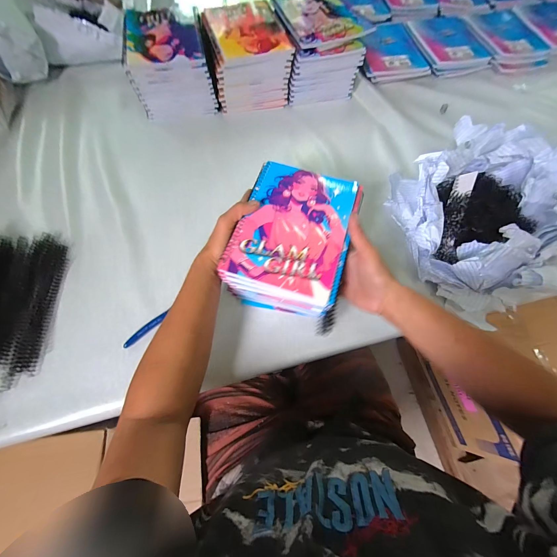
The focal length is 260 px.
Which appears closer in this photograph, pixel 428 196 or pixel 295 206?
pixel 295 206

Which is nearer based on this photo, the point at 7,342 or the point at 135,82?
the point at 7,342

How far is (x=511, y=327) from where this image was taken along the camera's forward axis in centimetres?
75.6

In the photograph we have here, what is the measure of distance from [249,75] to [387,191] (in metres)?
0.382

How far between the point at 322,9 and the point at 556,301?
3.430ft

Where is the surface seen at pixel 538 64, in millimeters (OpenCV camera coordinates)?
(677, -556, 660)

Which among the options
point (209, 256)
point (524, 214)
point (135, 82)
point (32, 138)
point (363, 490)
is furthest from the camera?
point (32, 138)

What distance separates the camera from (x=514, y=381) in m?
0.256

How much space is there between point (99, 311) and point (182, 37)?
0.565 meters

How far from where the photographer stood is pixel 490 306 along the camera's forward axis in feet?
1.343

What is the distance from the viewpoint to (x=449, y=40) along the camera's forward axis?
2.199 ft

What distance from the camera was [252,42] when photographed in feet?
1.726

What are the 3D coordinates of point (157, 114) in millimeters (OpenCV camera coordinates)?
(-273, -373, 585)

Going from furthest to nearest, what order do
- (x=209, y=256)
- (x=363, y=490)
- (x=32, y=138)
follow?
(x=32, y=138) > (x=209, y=256) > (x=363, y=490)

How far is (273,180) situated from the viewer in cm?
38.9

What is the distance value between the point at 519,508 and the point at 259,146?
25.67 inches

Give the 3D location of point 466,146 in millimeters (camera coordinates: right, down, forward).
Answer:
(327, -230, 445)

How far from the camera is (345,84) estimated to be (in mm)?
603

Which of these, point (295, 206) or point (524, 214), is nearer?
point (295, 206)

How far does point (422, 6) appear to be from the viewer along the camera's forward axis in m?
0.754

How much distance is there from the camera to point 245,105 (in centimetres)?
60.2

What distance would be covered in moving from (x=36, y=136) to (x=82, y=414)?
0.601 meters

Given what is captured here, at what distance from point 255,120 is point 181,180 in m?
0.242
